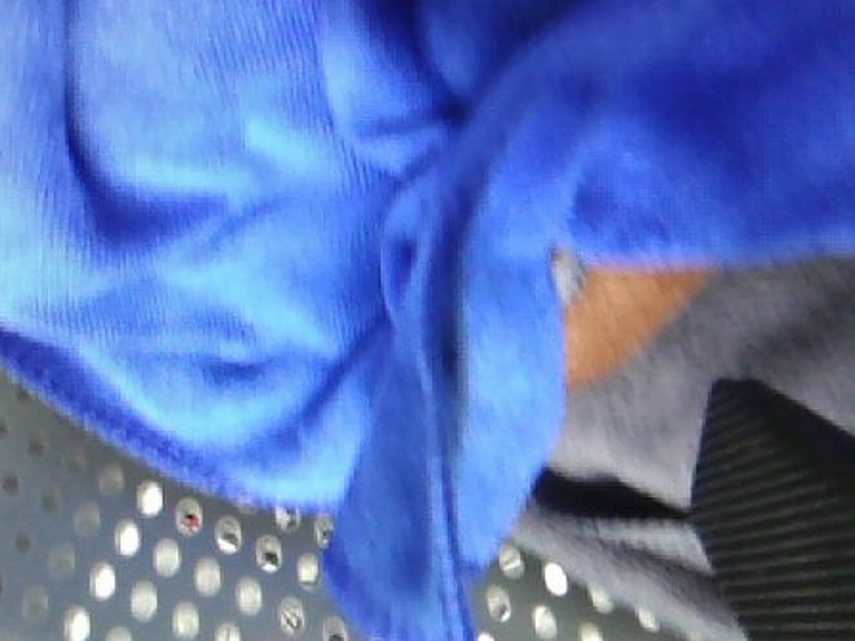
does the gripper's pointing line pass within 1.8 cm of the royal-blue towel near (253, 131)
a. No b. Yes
a
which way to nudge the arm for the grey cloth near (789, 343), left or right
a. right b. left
a
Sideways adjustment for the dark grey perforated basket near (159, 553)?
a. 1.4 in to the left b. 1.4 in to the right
a
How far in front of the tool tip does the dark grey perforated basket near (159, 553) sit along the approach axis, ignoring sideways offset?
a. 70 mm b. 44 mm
a
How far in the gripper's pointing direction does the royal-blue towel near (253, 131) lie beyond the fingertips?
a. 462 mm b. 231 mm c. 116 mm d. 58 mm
d
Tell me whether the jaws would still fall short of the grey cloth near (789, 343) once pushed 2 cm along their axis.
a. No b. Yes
b
